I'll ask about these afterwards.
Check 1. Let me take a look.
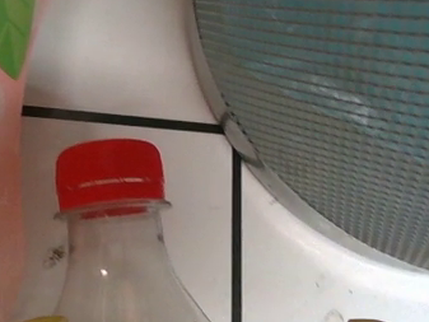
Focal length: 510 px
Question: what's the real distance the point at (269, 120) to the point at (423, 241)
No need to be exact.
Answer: About 0.06 m

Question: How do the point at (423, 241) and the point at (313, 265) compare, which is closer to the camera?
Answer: The point at (423, 241)

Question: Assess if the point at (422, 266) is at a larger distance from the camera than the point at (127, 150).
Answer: Yes

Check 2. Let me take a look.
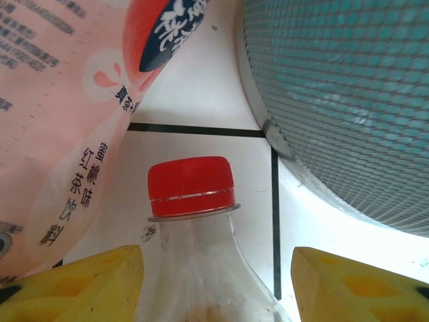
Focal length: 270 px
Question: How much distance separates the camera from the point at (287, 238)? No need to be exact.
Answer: About 0.13 m

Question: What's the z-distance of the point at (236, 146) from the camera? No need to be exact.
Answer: About 0.13 m

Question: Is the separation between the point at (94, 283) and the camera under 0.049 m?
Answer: No

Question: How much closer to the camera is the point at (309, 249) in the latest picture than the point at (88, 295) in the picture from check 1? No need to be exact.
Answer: 0.06 m

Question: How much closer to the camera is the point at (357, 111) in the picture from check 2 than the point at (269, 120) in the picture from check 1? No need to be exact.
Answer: 0.07 m

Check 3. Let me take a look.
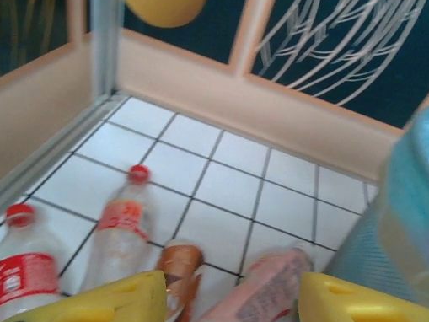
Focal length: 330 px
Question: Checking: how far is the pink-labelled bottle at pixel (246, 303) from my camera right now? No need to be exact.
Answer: About 0.34 m

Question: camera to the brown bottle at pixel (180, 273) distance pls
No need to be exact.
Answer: About 0.35 m

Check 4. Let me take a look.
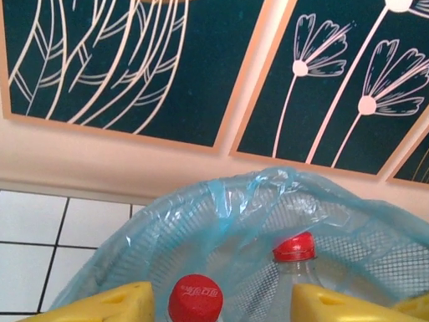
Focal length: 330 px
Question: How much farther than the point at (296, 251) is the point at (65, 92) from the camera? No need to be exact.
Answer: About 0.25 m

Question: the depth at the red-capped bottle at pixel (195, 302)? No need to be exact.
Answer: About 0.18 m

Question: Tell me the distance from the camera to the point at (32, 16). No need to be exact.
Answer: About 0.41 m

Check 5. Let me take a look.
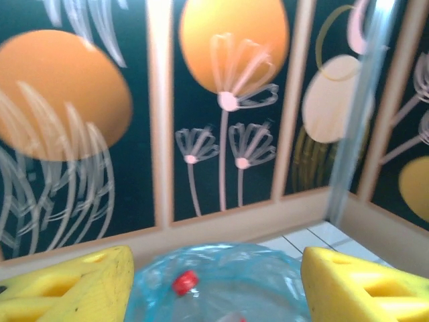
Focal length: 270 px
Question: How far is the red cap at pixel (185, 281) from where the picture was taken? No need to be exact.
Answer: About 0.31 m

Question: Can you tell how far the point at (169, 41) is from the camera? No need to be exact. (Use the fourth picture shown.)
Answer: About 0.45 m

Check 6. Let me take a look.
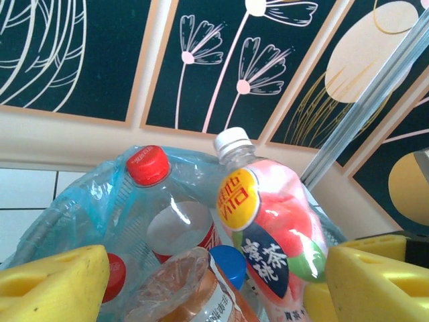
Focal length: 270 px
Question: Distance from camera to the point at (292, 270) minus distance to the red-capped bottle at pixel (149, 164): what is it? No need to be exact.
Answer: About -0.04 m

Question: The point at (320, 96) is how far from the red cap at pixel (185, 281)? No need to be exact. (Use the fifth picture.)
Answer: About 0.63 m

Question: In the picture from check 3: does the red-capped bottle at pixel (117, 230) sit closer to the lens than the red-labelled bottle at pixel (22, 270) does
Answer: No

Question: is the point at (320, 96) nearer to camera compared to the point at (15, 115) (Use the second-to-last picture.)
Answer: No

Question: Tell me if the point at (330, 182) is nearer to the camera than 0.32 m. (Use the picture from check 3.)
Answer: No

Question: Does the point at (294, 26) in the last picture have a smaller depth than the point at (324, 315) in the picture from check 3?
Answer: No

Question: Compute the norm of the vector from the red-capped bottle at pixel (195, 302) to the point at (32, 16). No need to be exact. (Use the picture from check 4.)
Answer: About 0.41 m

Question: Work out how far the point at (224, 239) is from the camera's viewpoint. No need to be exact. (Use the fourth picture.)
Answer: About 0.22 m

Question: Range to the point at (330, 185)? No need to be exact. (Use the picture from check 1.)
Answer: About 0.15 m

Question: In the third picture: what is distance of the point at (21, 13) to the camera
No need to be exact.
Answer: About 0.44 m

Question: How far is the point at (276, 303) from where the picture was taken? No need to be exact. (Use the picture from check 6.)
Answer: About 0.17 m

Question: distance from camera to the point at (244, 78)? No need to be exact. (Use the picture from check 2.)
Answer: About 0.13 m

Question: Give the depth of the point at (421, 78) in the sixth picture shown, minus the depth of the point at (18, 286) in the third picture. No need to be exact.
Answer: 0.34 m

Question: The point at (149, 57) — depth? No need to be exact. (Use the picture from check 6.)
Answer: About 0.49 m

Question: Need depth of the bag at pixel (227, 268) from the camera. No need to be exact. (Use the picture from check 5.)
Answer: About 0.33 m

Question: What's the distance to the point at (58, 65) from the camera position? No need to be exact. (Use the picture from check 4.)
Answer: About 0.45 m

